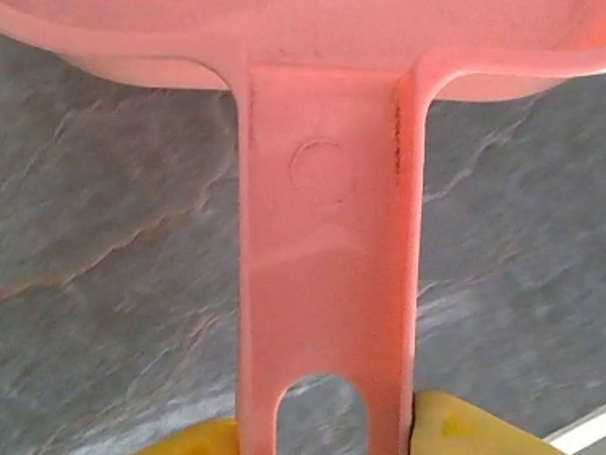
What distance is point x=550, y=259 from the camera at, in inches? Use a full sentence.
Point x=550, y=259 sits 8.8 inches from the camera.
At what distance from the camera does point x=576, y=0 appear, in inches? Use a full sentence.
The camera is separated from point x=576, y=0 by 4.7 inches.
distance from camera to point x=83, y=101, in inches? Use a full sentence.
In camera coordinates, point x=83, y=101 has a depth of 6.8 inches.
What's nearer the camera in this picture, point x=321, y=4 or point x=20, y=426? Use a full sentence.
Of point x=321, y=4 and point x=20, y=426, the one in front from the camera's view is point x=321, y=4.
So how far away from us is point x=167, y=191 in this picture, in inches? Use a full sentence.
Along the camera's viewing axis, point x=167, y=191 is 7.1 inches out.
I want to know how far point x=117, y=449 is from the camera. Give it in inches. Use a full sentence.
From the lens, point x=117, y=449 is about 7.1 inches away.
